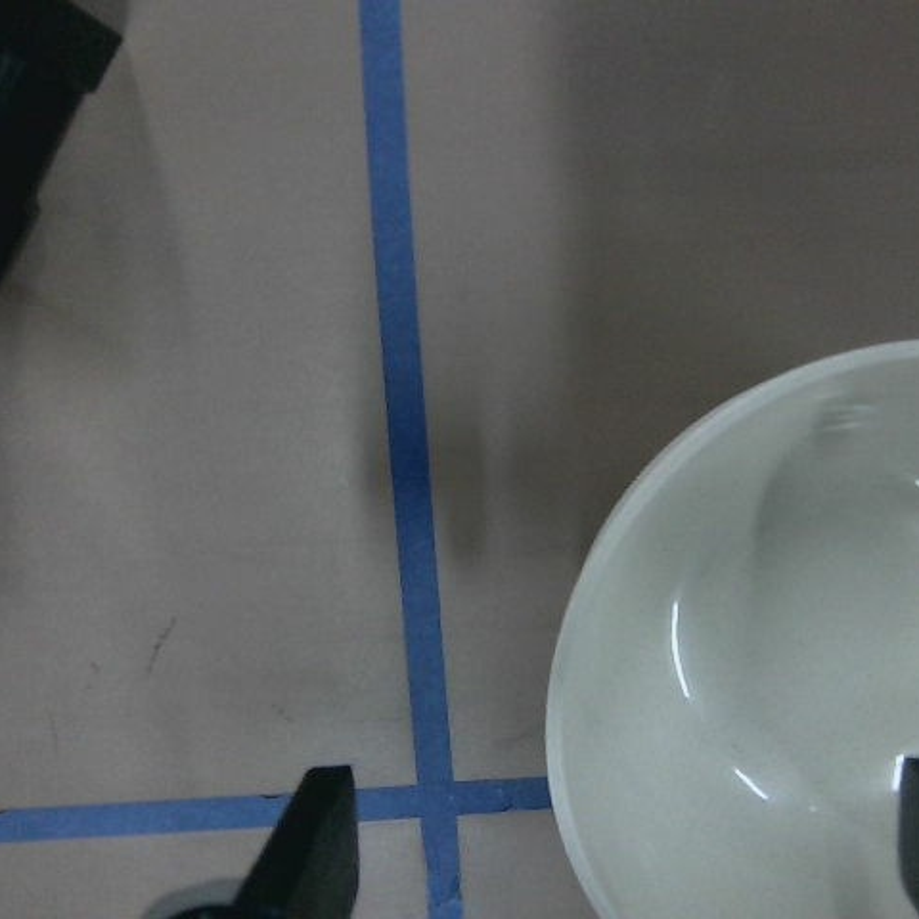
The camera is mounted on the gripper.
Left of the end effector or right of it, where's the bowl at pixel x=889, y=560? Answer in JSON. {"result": "right"}
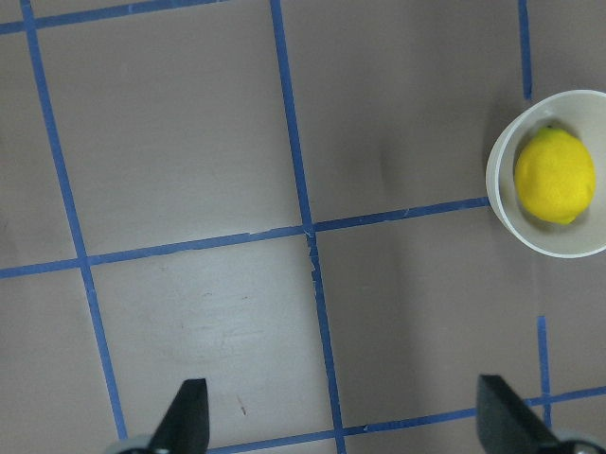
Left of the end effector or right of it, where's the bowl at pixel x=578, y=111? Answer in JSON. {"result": "right"}
